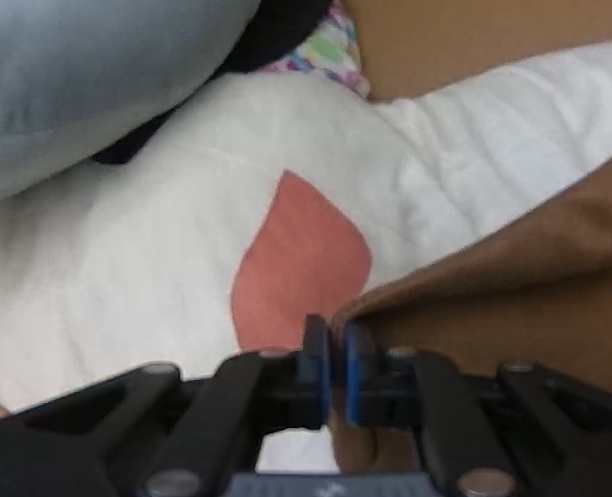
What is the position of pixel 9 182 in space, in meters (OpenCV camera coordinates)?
(-0.108, -0.021, 0.172)

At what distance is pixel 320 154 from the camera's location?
0.730ft

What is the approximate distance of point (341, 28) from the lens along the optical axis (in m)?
0.296

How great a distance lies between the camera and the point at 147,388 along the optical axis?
85mm

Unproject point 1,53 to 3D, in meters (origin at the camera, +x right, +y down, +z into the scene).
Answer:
(-0.099, -0.059, 0.143)

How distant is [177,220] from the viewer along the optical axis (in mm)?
202

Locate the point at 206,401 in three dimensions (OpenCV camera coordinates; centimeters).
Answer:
(-1.6, 2.4, 8.1)

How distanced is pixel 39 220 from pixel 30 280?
0.027 metres

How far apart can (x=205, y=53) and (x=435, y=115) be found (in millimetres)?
134

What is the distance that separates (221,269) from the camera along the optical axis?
201 mm

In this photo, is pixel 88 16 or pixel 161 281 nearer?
pixel 88 16

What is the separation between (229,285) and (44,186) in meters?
0.096

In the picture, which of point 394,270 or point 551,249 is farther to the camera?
point 394,270

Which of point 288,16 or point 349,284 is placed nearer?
point 349,284

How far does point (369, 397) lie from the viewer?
0.314 ft

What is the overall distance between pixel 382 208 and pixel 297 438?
0.328 ft

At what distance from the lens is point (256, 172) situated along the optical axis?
21.2 centimetres

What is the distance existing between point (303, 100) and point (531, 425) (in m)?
0.183

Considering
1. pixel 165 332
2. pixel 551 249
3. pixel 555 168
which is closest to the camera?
pixel 551 249

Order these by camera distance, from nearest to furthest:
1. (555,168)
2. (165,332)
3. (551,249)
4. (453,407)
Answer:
1. (453,407)
2. (551,249)
3. (165,332)
4. (555,168)

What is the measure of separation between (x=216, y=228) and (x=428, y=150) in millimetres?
114

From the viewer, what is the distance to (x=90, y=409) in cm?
8.1

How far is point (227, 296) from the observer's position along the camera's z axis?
0.654ft
